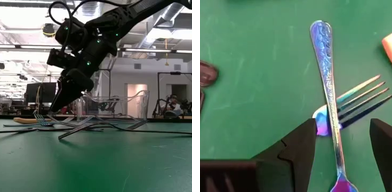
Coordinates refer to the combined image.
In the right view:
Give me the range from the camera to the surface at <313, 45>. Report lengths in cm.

Around 16.0cm.

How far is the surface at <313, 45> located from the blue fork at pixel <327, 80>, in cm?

Roughly 3.7cm in a straight line.

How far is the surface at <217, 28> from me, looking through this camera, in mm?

I'd say 168mm.

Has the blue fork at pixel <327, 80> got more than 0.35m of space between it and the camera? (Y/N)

N.

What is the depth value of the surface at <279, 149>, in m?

Depth: 0.069m.

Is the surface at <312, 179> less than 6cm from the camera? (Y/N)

N.

